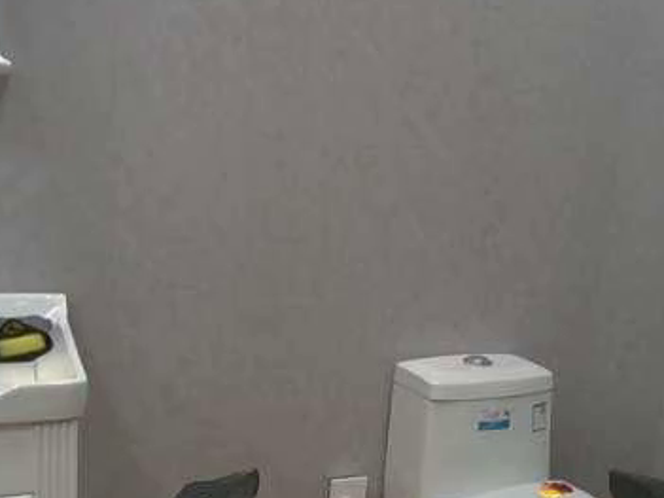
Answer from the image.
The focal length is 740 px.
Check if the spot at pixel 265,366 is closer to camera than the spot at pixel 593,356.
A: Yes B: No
A
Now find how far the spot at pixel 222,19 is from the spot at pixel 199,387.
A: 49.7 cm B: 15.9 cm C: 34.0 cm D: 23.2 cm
A
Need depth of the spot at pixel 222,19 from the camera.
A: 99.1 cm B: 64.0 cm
A
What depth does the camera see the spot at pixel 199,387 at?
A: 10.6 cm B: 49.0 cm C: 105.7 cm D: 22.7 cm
C
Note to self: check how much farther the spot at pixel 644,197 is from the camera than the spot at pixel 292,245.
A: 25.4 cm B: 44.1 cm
A
